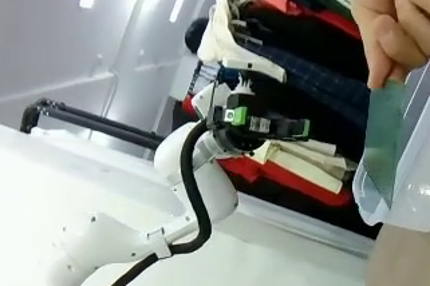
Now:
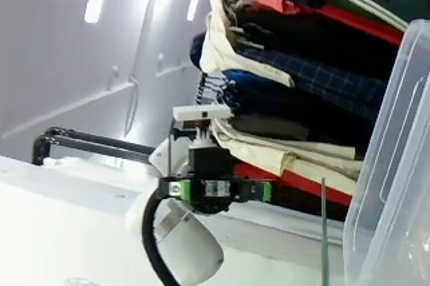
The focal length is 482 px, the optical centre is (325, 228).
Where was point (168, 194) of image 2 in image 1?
[221, 120]
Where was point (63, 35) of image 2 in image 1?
[59, 14]
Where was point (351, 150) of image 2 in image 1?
[332, 147]
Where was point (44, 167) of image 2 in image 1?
[32, 136]
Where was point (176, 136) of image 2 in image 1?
[220, 82]
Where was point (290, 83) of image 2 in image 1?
[283, 78]
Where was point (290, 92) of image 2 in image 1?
[281, 87]
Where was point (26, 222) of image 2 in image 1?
[9, 186]
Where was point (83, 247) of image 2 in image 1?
[64, 217]
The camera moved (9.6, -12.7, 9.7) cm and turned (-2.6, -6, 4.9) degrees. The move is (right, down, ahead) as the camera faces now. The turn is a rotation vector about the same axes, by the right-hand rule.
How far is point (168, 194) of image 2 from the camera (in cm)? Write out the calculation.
Same point in image 1: (221, 120)
Lens distortion: too large to triangulate
Depth ≈ 54.3 cm
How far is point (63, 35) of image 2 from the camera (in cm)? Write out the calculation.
Same point in image 1: (59, 14)
Lens distortion: too large to triangulate
Depth ≈ 247.3 cm
